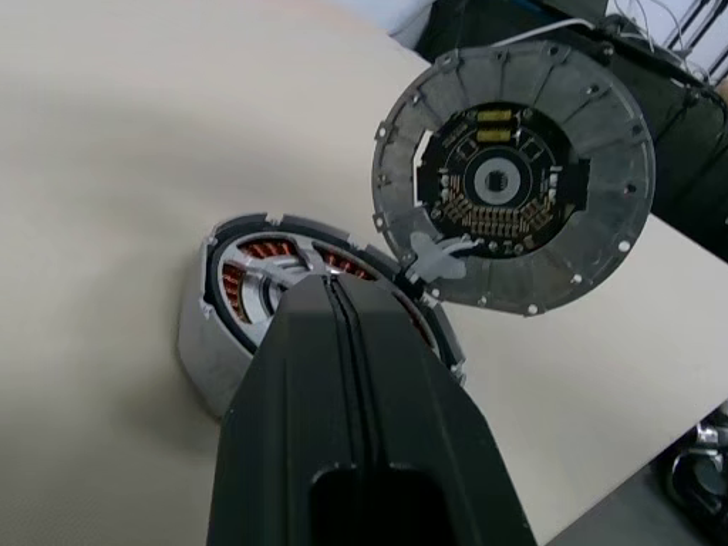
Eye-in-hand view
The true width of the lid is 0.08 m.
